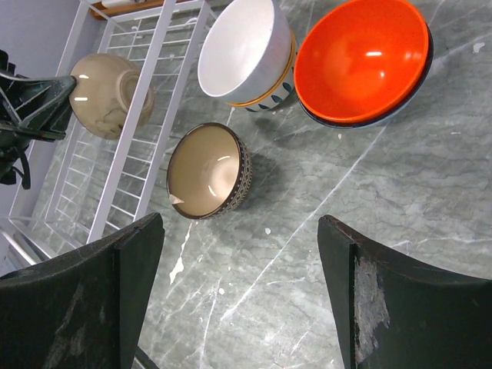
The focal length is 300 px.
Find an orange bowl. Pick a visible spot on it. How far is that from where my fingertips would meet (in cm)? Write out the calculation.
Where the fingertips would meet: at (245, 216), depth ~ 14.9 cm
Orange bowl: at (361, 58), depth ~ 28.1 cm
Ahead = object depth - fingertip depth = 28.1 - 14.9 = 13.2 cm
Right of the fingertips ~ 10.6 cm
Down from the fingertips ~ -13.3 cm
Distance = sqrt(ahead**2 + right**2 + down**2) = sqrt(13.2**2 + 10.6**2 + (-13.3)**2) = 21.5 cm
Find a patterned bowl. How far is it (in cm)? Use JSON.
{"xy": [280, 90], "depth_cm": 32.8}
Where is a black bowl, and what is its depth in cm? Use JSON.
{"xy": [400, 105], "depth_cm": 23.8}
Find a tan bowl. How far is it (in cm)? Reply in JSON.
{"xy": [209, 169], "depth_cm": 39.3}
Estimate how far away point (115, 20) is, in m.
0.59
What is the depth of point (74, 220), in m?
0.59
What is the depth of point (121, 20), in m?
0.58
